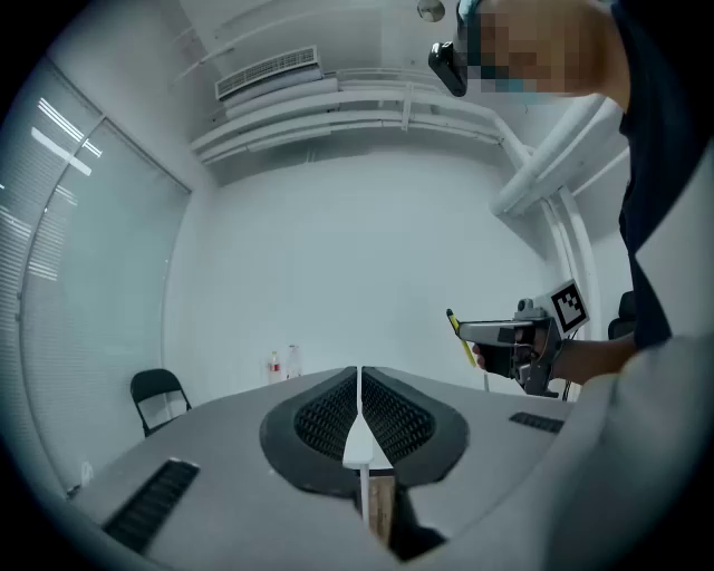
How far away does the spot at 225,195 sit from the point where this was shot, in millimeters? approximately 1435 millimeters
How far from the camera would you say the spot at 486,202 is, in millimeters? approximately 1219 millimeters
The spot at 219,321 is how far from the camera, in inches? approximately 44.2 inches
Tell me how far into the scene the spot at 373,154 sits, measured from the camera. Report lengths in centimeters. approximately 140.0 centimeters
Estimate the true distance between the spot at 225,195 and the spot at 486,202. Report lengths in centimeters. approximately 263.6 centimeters
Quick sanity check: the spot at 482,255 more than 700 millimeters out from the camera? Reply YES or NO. YES
